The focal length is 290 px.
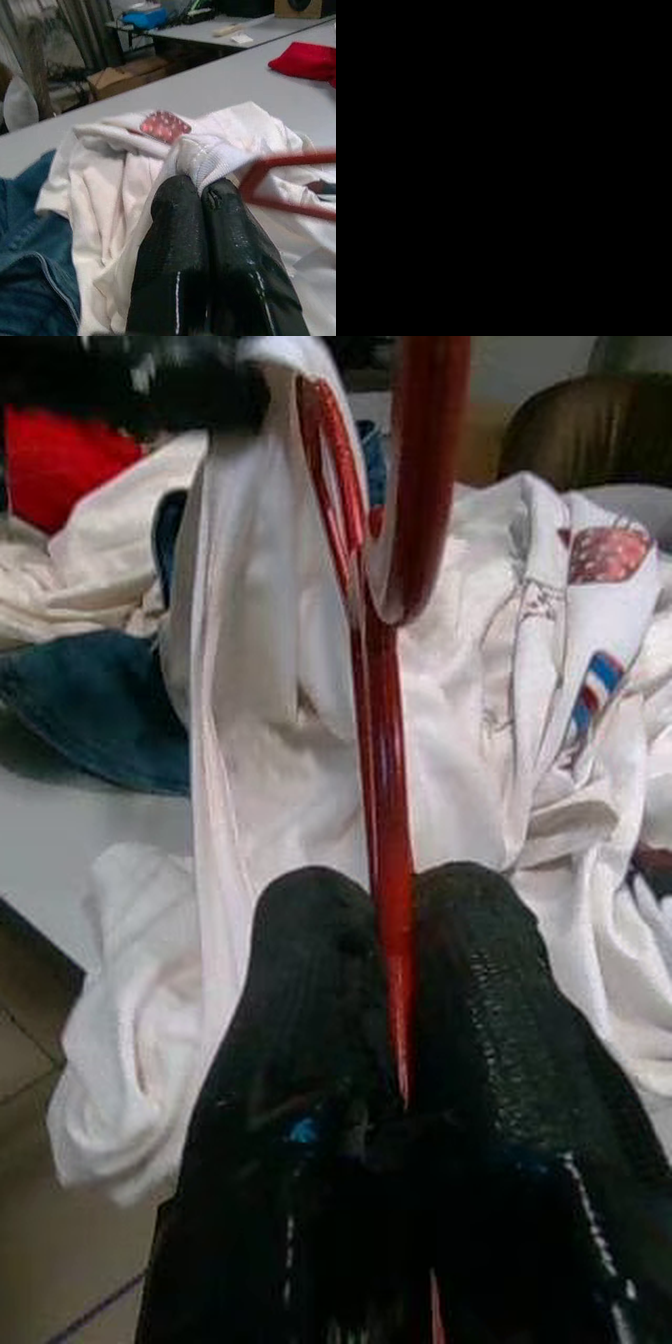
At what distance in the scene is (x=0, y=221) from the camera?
10.98 inches

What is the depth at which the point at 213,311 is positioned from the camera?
0.200 feet

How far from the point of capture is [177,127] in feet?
0.951

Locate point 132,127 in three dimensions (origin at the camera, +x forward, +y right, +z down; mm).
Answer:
(305, -38, -43)

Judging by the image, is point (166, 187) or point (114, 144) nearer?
point (166, 187)

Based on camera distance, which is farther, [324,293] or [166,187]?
[324,293]

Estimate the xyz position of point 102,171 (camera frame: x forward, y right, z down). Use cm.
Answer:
(29.7, -6.8, 0.4)

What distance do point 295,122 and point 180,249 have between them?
458mm

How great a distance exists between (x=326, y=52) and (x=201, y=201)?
622 millimetres

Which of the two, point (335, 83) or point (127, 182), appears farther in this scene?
point (335, 83)

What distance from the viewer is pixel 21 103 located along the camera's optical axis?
1.208m

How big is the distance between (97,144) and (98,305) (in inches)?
6.72

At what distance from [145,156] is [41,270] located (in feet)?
0.433

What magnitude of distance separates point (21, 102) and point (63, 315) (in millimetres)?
1193

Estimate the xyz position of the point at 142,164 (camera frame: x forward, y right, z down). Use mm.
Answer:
(271, -24, -3)

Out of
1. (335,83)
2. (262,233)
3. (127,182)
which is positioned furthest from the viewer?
(335,83)

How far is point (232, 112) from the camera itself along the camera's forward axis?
0.456 m

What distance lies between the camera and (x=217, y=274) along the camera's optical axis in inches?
2.32

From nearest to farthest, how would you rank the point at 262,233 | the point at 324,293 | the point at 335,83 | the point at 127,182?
the point at 262,233, the point at 324,293, the point at 127,182, the point at 335,83

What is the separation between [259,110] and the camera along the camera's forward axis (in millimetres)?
433

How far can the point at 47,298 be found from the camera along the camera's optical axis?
0.215 m

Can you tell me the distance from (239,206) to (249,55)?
814 millimetres

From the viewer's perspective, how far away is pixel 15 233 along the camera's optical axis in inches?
10.77
